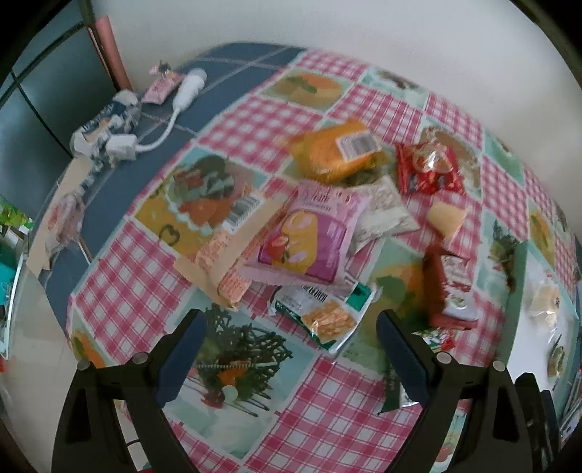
Of the red carton-like pack at (451, 291) and the glossy red sweet wrapper at (429, 167), the one nearer the lens is the red carton-like pack.
From the lens, the white-and-green cracker packet at (323, 316) is about 0.15m away.
The camera is separated from the pale beige pack at (382, 215) by 0.18m.
In camera coordinates, the orange bun wrapper at (335, 153) has a depth of 0.18m.
Of the pink pillow pack at (309, 239) and point (131, 322), the one farther from the camera is point (131, 322).
From the lens, point (418, 131) is about 0.25m away.
